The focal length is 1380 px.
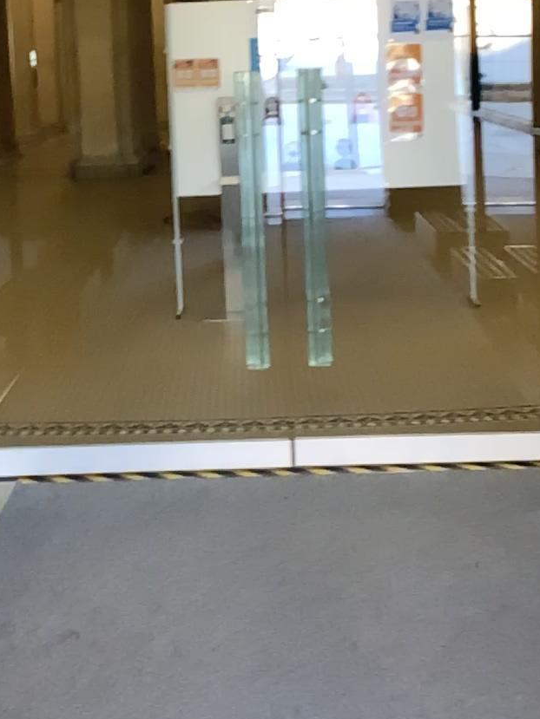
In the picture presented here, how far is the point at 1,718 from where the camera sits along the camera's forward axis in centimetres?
346

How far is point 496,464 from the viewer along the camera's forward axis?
506 centimetres

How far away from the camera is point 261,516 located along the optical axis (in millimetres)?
4796

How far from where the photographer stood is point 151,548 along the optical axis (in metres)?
4.56

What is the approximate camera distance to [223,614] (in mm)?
4027
